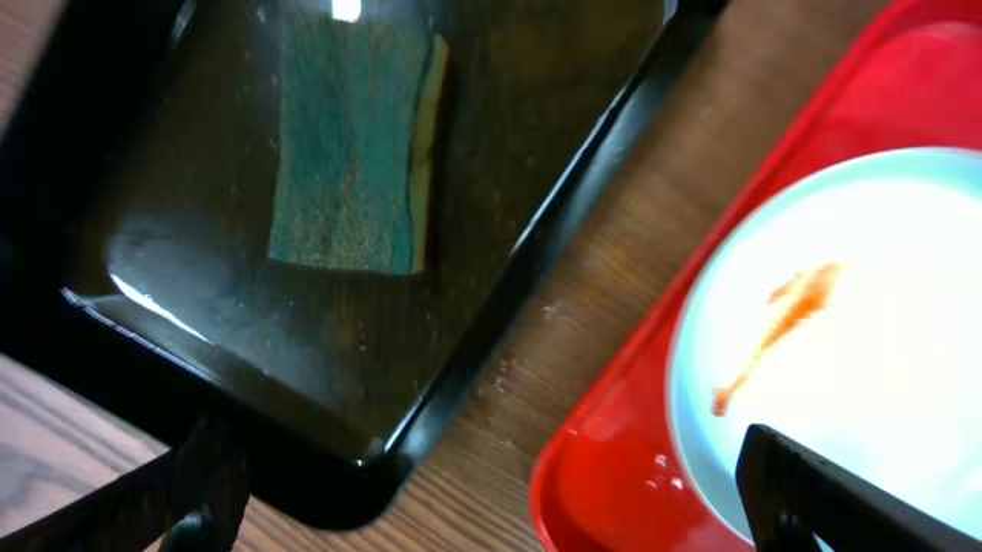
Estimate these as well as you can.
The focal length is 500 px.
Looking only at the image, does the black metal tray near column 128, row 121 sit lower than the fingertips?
No.

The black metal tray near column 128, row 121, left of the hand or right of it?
The black metal tray near column 128, row 121? left.

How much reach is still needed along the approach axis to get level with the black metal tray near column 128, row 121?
About 143 millimeters, forward only.

